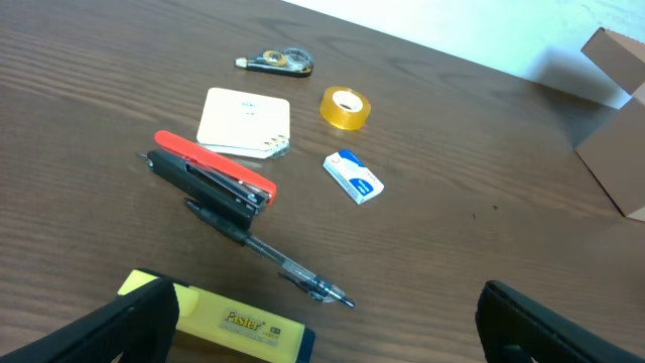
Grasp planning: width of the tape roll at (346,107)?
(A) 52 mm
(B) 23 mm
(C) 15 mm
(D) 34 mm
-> A
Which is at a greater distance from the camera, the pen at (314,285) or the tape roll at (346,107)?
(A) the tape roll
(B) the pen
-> A
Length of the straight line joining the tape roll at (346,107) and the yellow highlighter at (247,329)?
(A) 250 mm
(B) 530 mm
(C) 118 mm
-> A
